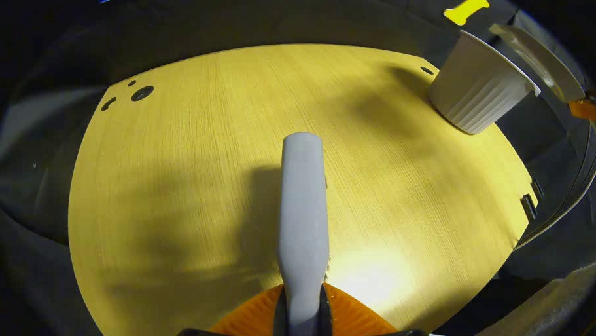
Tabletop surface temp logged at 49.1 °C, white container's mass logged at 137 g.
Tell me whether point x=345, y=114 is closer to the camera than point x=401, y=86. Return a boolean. True
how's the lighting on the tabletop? Uneven, with a bright glare spot and shadows
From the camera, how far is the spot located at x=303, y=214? 5.2 inches
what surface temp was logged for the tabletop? 49.1 °C
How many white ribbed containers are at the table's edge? There is one white ribbed container.
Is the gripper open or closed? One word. Closed
